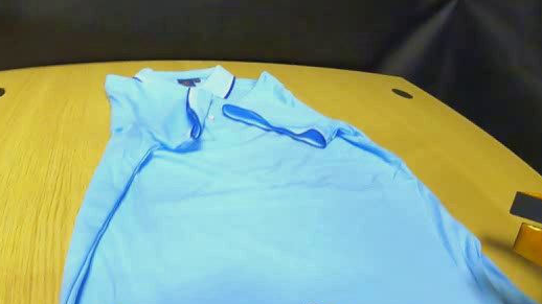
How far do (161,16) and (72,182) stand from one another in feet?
1.465

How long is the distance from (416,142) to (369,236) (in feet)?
0.911

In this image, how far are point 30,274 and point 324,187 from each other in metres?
0.266

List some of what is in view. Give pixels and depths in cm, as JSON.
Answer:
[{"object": "light blue polo shirt", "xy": [244, 237], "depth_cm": 24.2}]

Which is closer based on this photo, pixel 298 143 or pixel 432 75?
pixel 298 143

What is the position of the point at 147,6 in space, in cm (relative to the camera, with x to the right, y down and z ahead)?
(-21.6, -31.3, 53.8)

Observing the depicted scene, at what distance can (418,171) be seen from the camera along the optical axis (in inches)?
15.88

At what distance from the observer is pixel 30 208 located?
0.215 m

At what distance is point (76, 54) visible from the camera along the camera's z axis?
53.7cm

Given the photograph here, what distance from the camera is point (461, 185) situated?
39.7 cm

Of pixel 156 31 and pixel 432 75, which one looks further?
pixel 432 75

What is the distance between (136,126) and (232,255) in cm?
20.4

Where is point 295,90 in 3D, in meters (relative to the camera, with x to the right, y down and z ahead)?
(0.045, -0.123, 0.579)

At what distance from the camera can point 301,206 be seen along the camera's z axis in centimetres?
28.9

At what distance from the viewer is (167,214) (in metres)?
0.244

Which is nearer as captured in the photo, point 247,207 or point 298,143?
point 247,207

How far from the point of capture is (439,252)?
268mm

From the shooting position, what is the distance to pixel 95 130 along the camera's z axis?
0.339 meters
